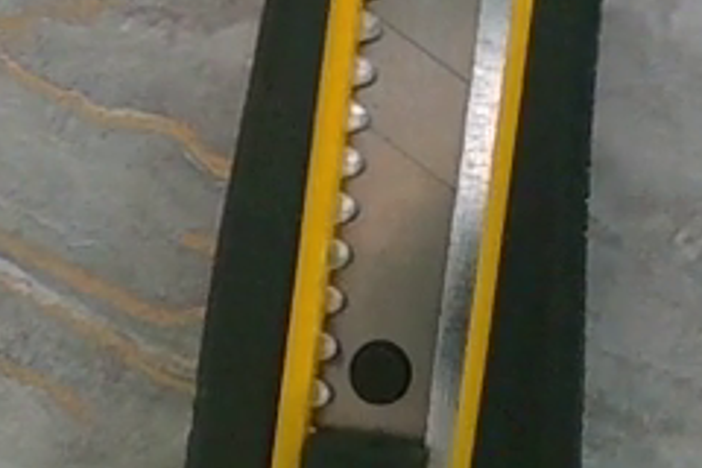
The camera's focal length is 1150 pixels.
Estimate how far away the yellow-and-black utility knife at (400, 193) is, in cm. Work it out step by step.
Real size ~ 2.9 cm
Endpoints: (236, 158), (582, 233)
Size in pixels = sqrt((582 - 236)**2 + (233 - 158)**2) = 354 px
Distance from the camera = focal length * real size / size in pixels = 1150 * 2.9 / 354 = 9.4 cm
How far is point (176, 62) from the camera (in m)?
0.119
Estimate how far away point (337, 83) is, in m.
0.097
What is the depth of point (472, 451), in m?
0.086
